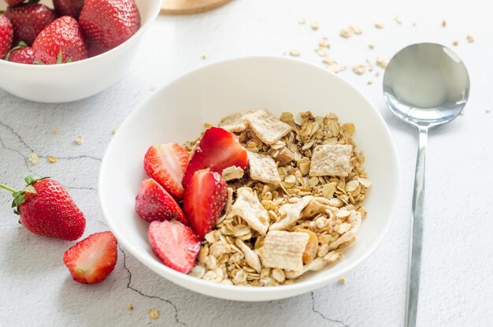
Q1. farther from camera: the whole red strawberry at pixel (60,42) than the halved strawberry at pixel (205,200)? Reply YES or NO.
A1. YES

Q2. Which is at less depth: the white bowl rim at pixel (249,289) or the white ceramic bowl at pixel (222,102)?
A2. The white bowl rim

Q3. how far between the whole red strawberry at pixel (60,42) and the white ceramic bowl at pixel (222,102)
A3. 0.102 m

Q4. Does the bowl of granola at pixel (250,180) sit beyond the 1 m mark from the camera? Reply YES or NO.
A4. NO

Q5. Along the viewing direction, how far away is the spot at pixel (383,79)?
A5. 0.622 m

